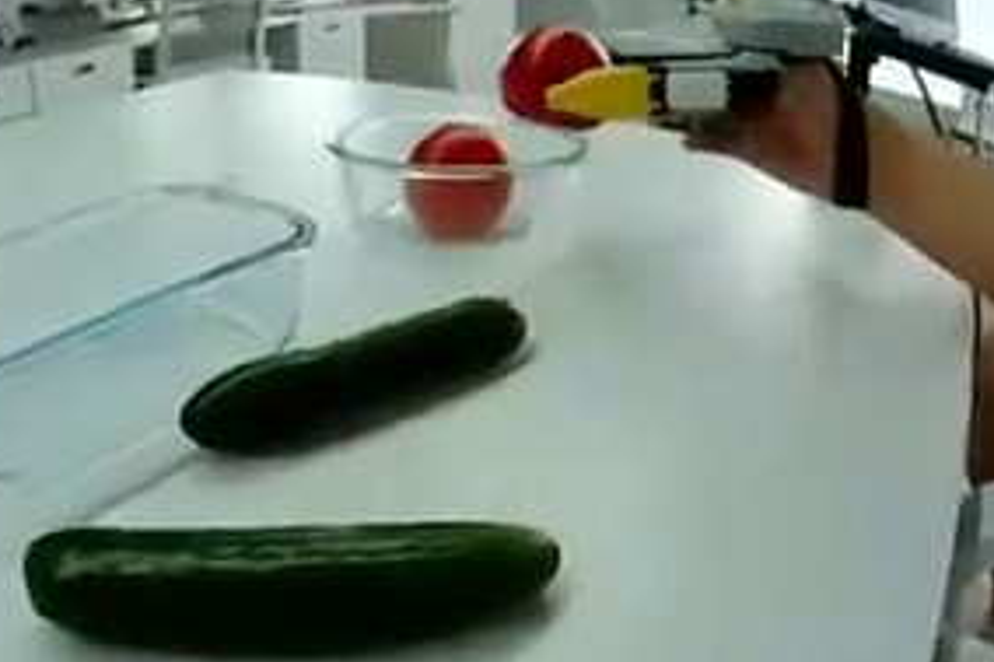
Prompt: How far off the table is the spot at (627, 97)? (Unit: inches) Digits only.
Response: 4.4

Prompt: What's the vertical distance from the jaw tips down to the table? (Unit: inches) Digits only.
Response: 2.6

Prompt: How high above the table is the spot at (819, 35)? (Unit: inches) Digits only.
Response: 6.2

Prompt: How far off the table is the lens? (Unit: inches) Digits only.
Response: 6.8

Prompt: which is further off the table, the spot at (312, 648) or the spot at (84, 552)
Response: spot at (84, 552)

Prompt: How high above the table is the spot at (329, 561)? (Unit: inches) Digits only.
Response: 1.2

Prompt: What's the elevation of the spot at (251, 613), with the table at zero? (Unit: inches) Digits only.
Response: 0.7

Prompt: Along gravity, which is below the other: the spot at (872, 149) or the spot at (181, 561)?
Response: spot at (181, 561)

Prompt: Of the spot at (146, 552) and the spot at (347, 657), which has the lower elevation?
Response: spot at (347, 657)

